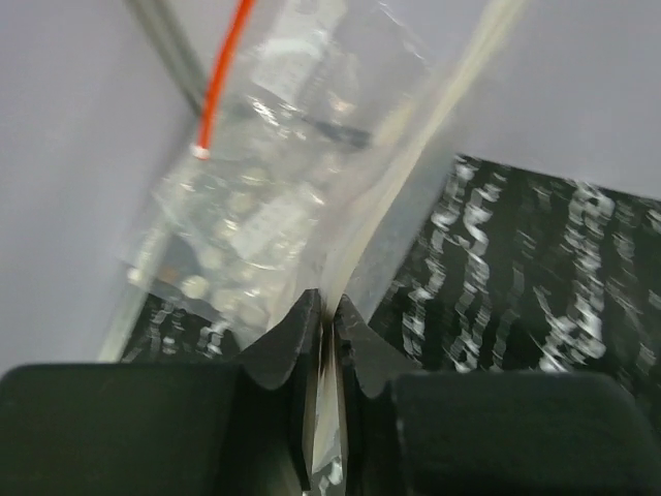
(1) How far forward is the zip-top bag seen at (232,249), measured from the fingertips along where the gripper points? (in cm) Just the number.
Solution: 23.9
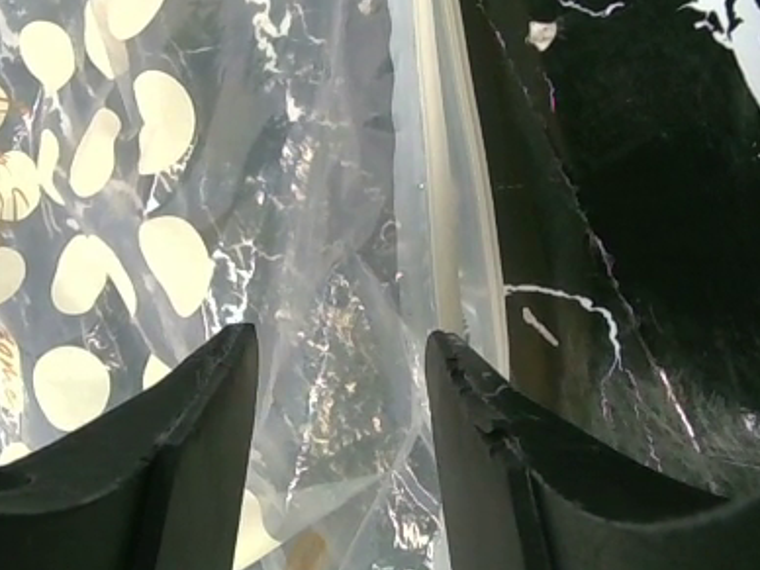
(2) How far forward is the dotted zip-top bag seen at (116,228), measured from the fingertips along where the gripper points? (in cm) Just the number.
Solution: 8.8
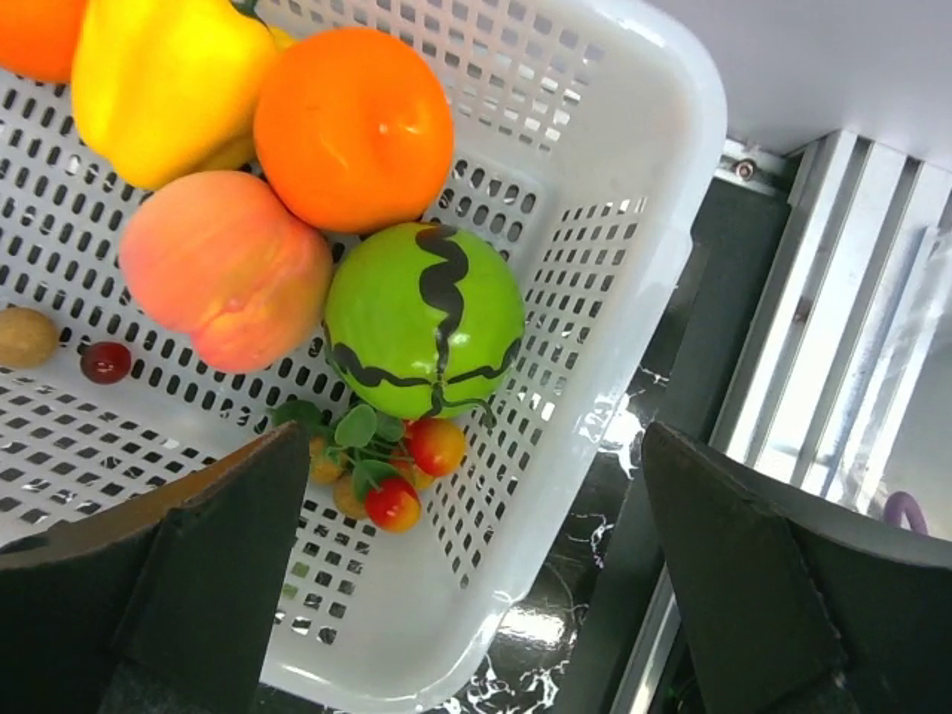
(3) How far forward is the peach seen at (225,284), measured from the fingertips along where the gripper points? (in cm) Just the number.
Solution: 7.7
